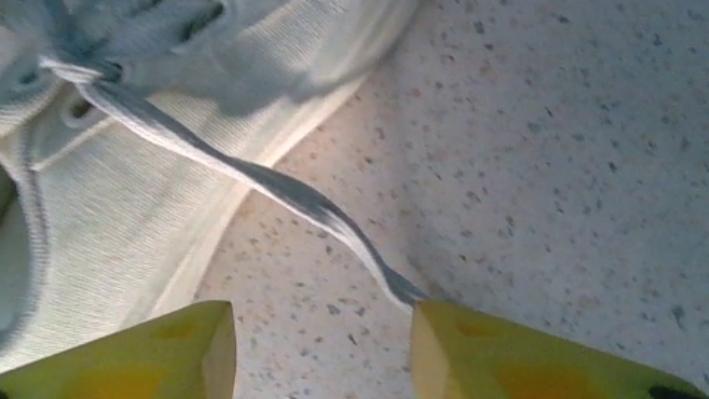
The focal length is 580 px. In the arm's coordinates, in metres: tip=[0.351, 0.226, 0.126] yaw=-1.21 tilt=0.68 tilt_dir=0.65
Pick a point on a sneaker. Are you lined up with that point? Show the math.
Sneaker: at (268, 36)
Spot straight below the gripper: (390, 276)
Error right in the picture ≈ -0.029 m
Error up in the picture ≈ 0.071 m
Picture right, in the arm's axes = (cos(yaw), sin(yaw)) = (cos(-1.21), sin(-1.21)) = (0.353, -0.936)
Picture up, in the arm's axes = (-sin(yaw), cos(yaw)) = (0.936, 0.353)
Move = error right × picture right + error up × picture up = -0.029 × (0.353, -0.936) + 0.071 × (0.936, 0.353) = (0.056, 0.052) m
New position = tip + move = (0.351, 0.226) + (0.056, 0.052) = (0.407, 0.278) m
Distance to move = √(0.056² + 0.052²) = 0.076 m
Lined up (within 0.02 m)? 0.076 ≥ 0.02, so no
